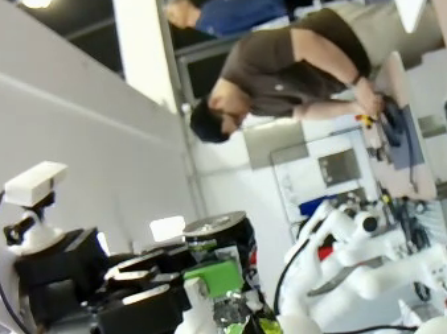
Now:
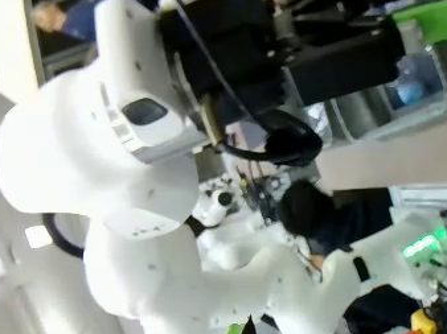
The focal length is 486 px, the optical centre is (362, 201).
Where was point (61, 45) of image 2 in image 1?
[195, 39]
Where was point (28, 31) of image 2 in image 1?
[160, 23]
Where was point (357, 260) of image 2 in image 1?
out of view
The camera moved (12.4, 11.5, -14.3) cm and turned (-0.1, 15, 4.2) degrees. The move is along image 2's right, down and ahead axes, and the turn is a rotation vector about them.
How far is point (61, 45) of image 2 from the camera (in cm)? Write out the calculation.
Match in image 1: (195, 39)
Lens distortion: too large to triangulate
Depth ≈ 520.7 cm
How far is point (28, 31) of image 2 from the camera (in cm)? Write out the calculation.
Match in image 1: (160, 23)
Lens distortion: too large to triangulate
Depth ≈ 472.1 cm
